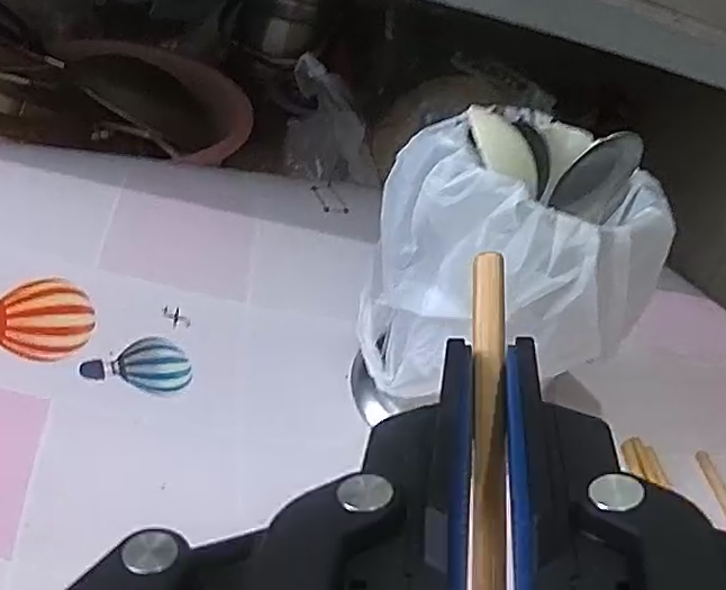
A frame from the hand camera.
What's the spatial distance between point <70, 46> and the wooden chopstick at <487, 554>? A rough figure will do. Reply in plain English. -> Looks like 28 inches.
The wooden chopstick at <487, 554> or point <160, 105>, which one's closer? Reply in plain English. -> The wooden chopstick at <487, 554> is closest.
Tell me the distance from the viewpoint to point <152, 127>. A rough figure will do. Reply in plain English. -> Around 24 inches.
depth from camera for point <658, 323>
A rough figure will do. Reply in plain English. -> Looks like 21 inches.
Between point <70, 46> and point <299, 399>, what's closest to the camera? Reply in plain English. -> Point <299, 399>, it seems.
